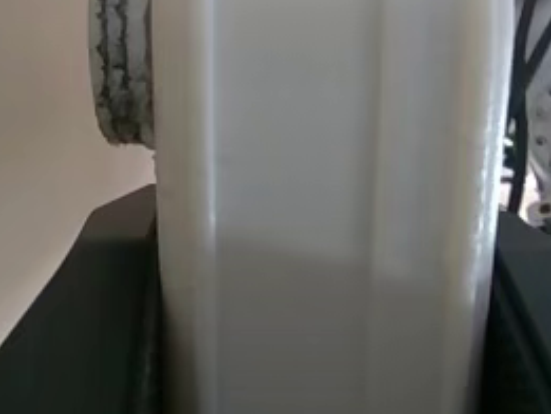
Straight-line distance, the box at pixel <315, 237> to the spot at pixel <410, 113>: 0.5 inches.
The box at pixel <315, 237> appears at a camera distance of 2.5 inches.
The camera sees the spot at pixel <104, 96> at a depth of 2.9 inches.
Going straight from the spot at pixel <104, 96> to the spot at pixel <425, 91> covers 1.1 inches.
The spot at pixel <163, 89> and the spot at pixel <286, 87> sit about 0.4 inches from each other.
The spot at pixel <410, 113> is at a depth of 2.5 inches.
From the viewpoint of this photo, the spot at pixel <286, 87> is 2.5 inches away.
